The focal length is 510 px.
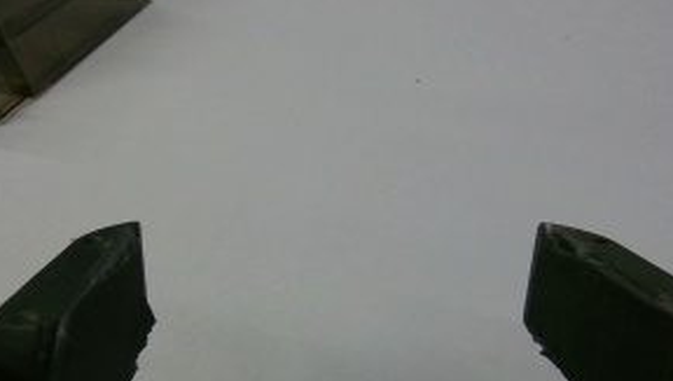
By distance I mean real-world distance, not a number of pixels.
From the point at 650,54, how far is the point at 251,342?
0.811 feet

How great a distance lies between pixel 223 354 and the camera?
0.158 metres

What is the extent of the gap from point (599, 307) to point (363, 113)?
182 mm

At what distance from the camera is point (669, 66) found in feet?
0.867

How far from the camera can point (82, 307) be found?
64mm

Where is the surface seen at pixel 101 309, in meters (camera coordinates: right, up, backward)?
(-0.034, -0.017, -0.069)

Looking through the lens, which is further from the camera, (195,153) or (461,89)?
(461,89)

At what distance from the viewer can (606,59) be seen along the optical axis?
0.896 ft

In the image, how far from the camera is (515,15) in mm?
316

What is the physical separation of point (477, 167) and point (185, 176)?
126 millimetres

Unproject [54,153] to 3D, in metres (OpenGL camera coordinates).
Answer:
(-0.141, 0.019, -0.243)

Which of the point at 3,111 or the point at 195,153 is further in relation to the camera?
the point at 3,111

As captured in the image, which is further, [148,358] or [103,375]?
[148,358]

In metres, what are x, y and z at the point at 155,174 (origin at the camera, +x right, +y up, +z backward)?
(-0.083, 0.007, -0.226)

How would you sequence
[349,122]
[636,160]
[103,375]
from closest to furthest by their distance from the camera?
[103,375] → [636,160] → [349,122]

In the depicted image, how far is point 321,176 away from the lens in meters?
0.218

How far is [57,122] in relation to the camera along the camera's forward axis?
10.35 inches

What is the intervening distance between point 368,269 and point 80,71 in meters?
0.232

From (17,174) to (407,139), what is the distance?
7.33 inches

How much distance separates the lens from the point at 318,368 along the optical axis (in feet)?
0.502

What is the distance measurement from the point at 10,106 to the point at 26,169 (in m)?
0.062

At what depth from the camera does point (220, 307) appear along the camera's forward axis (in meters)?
0.171

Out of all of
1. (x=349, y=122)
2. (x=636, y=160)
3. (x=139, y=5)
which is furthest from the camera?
(x=139, y=5)
